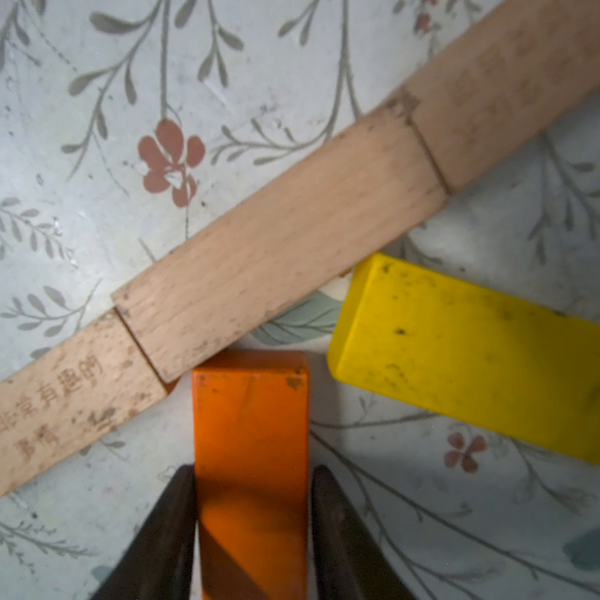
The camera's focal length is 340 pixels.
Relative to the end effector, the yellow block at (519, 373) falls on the right.
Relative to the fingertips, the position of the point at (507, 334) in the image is higher.
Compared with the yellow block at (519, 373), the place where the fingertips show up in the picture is lower.
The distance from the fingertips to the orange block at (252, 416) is 2.6 cm.
